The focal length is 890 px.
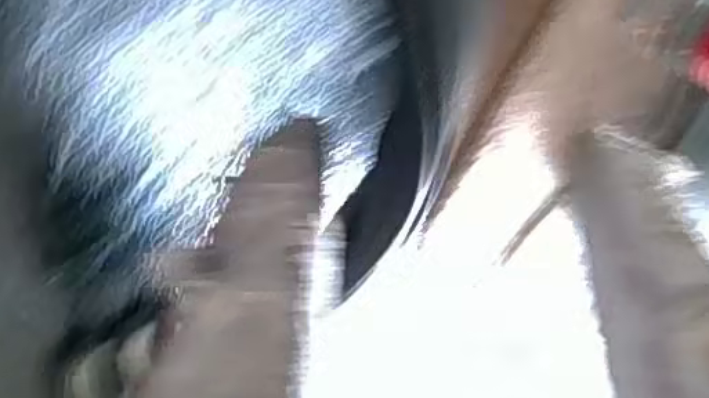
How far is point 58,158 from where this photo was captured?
12.65 inches

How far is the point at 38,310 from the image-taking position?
1.166 ft

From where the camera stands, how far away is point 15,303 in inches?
13.62

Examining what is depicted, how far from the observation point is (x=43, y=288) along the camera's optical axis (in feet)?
1.15

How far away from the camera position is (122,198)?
1.146 feet

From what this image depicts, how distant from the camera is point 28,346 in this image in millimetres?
364

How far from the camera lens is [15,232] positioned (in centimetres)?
32.8

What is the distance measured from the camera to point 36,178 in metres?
0.32

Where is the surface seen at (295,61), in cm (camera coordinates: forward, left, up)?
(36.8, 2.5, 5.7)

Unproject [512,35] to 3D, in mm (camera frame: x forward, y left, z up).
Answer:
(489, -86, 90)

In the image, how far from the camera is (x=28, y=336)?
36.1 centimetres
